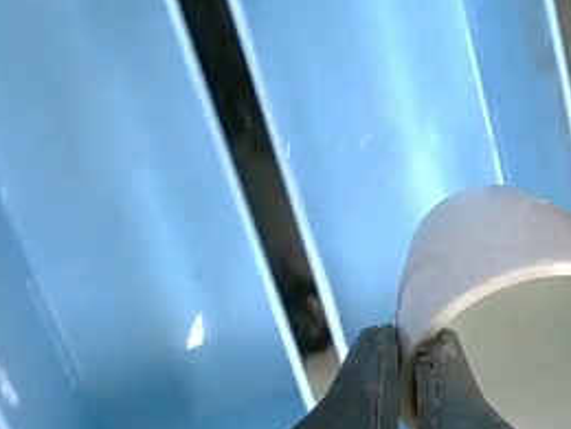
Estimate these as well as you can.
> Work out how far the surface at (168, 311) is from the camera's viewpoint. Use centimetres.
28.2 cm.
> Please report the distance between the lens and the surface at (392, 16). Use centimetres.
26.4 cm.
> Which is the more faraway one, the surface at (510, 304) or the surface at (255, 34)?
The surface at (255, 34).
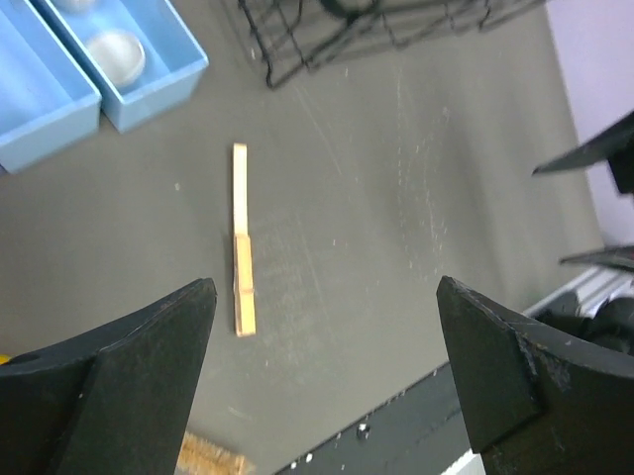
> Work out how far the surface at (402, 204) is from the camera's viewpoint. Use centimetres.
47.3 cm.
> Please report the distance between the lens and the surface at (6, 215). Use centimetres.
28.2 cm.
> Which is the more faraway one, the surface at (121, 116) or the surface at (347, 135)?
The surface at (347, 135).
